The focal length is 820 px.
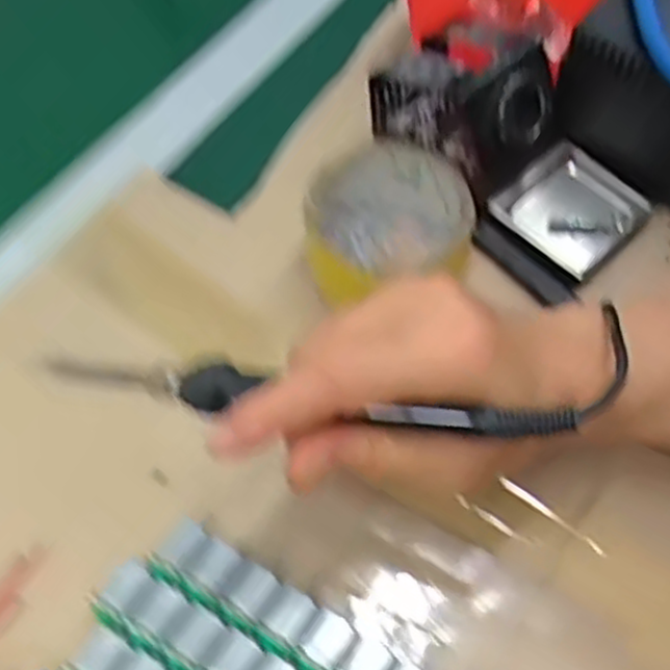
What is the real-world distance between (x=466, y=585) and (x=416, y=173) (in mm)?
220

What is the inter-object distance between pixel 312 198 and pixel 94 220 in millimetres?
127

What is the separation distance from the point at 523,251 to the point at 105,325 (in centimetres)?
22.5

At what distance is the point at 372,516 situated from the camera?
38.3 centimetres

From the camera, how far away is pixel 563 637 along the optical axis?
349 millimetres

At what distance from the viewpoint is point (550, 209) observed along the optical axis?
48.0cm

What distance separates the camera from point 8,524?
0.395m

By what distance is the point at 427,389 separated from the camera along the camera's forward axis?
28.0cm

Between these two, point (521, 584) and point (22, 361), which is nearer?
point (521, 584)

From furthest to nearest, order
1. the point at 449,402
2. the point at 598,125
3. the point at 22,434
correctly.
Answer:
the point at 598,125 > the point at 22,434 > the point at 449,402

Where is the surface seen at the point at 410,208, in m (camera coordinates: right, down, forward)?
(0.044, -0.071, 0.469)

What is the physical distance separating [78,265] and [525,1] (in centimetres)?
33.9

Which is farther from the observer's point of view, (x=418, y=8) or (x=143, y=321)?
(x=418, y=8)

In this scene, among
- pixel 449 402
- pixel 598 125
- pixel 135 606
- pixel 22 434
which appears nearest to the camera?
pixel 449 402

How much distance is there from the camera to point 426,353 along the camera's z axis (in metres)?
0.280

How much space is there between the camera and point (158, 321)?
1.463 ft

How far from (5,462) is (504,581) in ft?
0.790

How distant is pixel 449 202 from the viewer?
44.9 cm

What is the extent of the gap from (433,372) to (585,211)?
9.47 inches

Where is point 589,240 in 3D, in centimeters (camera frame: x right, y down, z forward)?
(14.4, -5.3, 45.4)

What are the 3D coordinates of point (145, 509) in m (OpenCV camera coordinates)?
(-0.088, 0.082, 0.395)

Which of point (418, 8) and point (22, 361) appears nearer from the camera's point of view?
point (22, 361)

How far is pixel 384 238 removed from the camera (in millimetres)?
477
